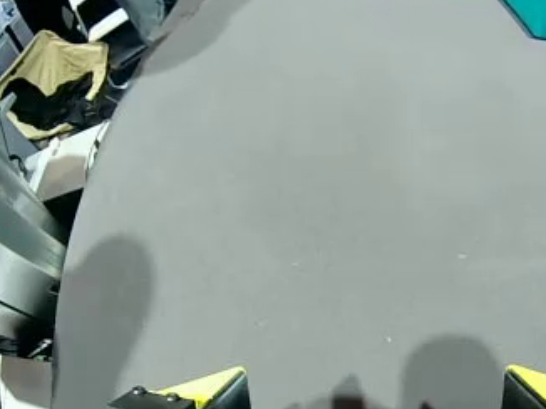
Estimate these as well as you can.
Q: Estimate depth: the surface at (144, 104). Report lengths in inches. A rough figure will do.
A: Approx. 19 inches
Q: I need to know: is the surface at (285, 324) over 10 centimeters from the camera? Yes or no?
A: Yes
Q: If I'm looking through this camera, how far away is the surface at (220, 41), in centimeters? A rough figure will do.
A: Approx. 52 centimeters
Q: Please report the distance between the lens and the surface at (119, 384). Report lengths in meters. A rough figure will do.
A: Approx. 0.27 meters
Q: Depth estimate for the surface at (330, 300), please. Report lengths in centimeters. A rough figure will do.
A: Approx. 26 centimeters
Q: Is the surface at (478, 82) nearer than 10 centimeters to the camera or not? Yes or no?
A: No
